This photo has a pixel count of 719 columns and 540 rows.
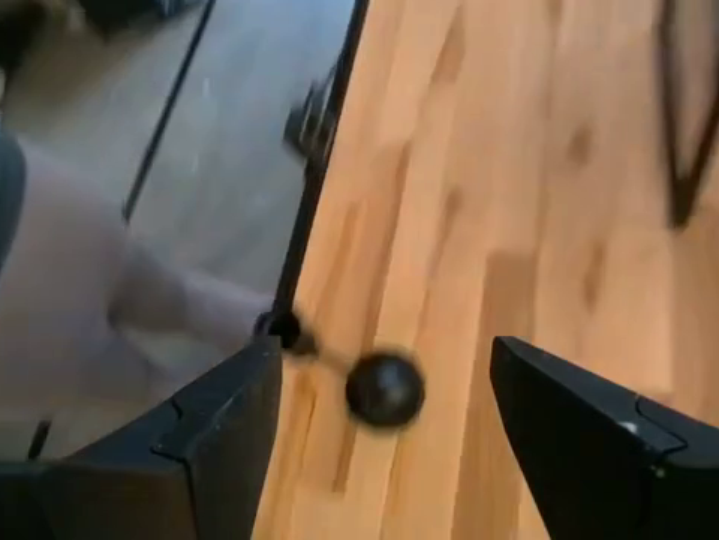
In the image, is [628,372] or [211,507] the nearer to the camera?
[211,507]

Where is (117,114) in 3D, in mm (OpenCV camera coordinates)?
(-1223, -783, 2409)

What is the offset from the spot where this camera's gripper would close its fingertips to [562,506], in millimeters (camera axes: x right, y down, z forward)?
(25, 20, -30)

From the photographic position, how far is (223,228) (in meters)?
1.772

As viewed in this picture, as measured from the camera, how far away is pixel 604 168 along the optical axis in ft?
1.312

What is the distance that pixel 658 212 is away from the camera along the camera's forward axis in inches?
14.53

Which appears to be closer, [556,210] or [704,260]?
[704,260]

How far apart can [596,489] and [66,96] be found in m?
3.322

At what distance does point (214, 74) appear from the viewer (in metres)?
2.189

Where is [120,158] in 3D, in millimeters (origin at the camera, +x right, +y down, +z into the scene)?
(-1124, -524, 2244)

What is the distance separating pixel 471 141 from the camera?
18.24 inches

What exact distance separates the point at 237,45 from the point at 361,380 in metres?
2.202

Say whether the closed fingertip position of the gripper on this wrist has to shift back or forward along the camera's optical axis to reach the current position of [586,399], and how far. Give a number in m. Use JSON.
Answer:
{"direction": "back", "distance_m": 0.036}

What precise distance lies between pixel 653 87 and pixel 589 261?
166 mm

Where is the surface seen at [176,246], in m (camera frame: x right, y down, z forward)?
(-0.704, -0.089, 1.841)

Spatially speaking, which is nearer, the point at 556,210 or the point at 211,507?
the point at 211,507

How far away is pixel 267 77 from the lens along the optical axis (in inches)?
79.50

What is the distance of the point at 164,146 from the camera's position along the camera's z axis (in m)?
2.134

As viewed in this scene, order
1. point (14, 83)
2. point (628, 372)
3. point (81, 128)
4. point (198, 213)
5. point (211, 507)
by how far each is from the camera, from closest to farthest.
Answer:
point (211, 507) < point (628, 372) < point (198, 213) < point (81, 128) < point (14, 83)

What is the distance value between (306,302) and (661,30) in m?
0.399

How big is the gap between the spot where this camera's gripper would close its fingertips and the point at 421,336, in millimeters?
305

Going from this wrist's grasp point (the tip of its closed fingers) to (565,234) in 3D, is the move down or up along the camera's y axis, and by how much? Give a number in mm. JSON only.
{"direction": "up", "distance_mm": 47}

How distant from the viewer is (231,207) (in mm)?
1799

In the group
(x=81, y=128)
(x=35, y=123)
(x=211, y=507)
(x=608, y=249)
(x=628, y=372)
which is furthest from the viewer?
(x=35, y=123)

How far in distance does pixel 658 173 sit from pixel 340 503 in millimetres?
359

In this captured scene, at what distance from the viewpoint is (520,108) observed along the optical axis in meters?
0.454

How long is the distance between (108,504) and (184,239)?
191.6 cm
